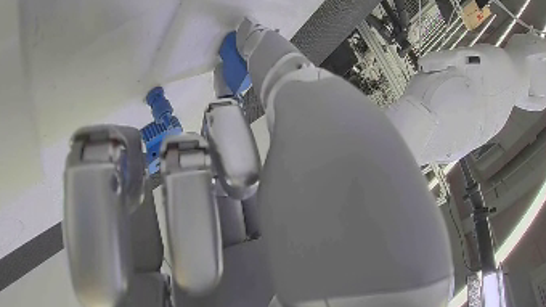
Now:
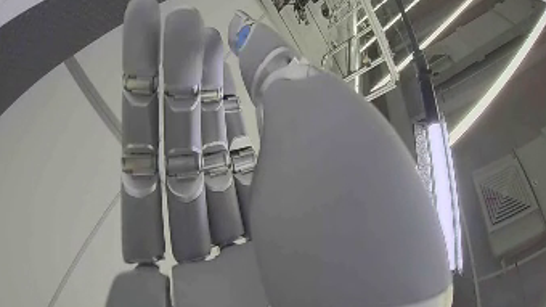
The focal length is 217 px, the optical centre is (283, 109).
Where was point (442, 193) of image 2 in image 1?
out of view
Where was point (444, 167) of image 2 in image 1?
out of view
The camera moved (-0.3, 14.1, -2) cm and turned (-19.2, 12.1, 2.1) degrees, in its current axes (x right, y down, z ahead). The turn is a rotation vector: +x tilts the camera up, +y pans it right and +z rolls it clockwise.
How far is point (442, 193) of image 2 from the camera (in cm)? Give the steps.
Match in image 1: out of view, so can't triangulate
Depth ≈ 49.6 cm
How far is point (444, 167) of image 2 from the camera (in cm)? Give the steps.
Match in image 1: out of view, so can't triangulate
Depth ≈ 52.0 cm
